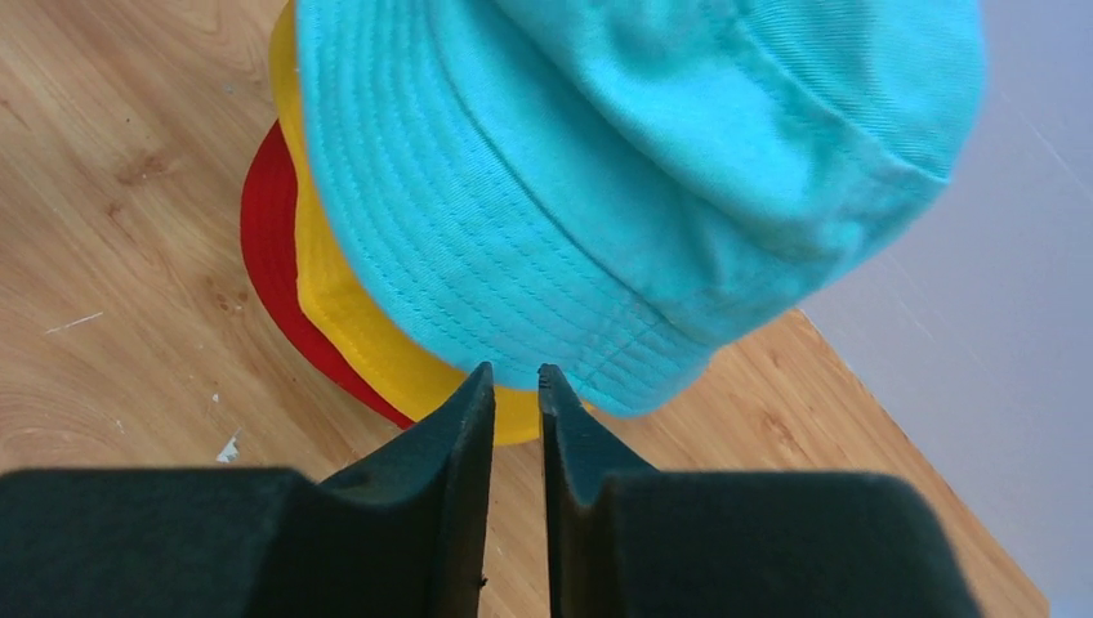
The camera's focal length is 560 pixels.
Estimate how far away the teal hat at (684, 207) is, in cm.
15.6
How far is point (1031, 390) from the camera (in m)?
0.483
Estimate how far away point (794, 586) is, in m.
0.030
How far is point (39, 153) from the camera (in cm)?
28.4
